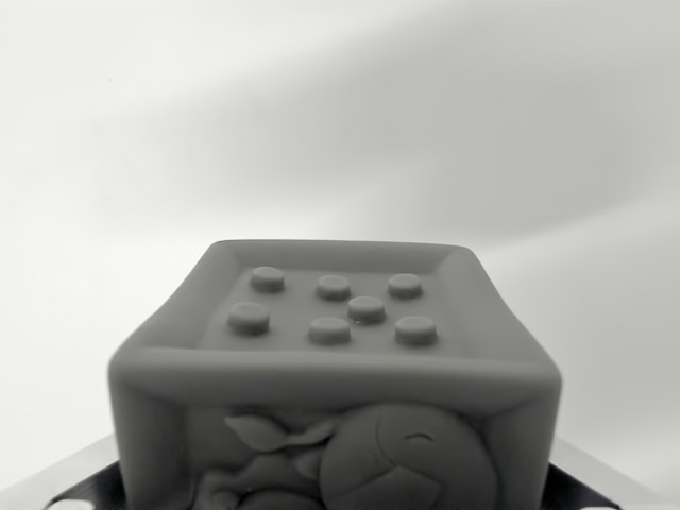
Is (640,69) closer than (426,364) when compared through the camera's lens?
No

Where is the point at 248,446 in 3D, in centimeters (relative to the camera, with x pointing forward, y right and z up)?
(7.2, -1.3, -2.5)

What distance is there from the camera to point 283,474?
74mm

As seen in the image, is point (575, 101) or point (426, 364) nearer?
point (426, 364)

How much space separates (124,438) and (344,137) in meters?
0.151

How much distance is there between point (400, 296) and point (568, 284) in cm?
15.2

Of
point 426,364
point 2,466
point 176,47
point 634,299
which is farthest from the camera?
point 2,466

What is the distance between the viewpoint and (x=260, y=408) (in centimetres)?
7.0

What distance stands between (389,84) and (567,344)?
0.131 metres

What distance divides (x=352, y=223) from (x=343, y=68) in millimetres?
58

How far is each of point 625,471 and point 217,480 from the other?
235mm

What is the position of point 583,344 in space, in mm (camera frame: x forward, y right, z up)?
(229, 99, -37)

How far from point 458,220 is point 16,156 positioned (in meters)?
0.172

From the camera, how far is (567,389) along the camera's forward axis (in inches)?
9.25

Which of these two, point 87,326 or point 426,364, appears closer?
point 426,364

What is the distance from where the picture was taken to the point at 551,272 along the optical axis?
219 millimetres

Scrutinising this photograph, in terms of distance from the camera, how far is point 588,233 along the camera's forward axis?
21.4cm

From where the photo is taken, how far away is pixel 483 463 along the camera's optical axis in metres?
0.073

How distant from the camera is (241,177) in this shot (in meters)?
0.209

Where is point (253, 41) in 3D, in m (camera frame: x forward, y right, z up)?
(0.195, -0.034, 0.077)

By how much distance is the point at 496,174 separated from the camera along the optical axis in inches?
8.17

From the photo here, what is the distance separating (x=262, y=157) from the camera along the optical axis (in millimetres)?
207

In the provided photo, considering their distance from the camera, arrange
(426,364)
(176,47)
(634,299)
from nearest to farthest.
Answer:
(426,364)
(176,47)
(634,299)
